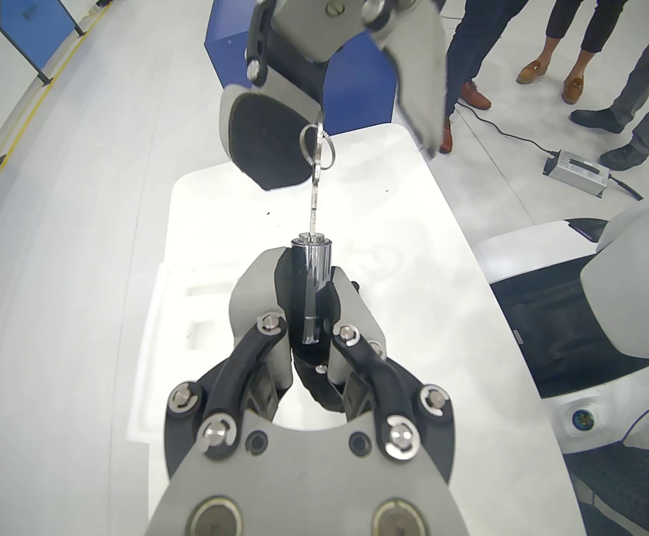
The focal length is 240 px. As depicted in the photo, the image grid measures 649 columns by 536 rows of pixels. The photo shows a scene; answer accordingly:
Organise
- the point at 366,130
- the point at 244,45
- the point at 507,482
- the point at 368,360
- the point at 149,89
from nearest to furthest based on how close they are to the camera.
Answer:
the point at 368,360, the point at 507,482, the point at 244,45, the point at 366,130, the point at 149,89

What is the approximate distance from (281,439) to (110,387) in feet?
4.586

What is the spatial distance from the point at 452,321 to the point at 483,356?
0.066 meters

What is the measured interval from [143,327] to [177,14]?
149.89 inches

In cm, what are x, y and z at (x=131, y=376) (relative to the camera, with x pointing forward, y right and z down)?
(103.6, -79.7, 45.9)

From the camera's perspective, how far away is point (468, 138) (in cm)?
132.2

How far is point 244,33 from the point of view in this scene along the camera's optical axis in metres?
0.451

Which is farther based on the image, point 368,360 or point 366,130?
point 366,130

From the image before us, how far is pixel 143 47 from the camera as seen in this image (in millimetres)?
2429

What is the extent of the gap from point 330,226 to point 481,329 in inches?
12.45

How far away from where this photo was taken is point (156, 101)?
6.257 feet

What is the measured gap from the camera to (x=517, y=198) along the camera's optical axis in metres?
1.133

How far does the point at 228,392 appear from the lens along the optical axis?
2.64 inches

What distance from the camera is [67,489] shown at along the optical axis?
34.36 inches

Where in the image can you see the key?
(315, 202)

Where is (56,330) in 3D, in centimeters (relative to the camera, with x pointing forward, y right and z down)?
(119.4, -135.2, 30.5)

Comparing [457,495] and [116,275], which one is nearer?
[457,495]

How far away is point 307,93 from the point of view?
0.125 meters
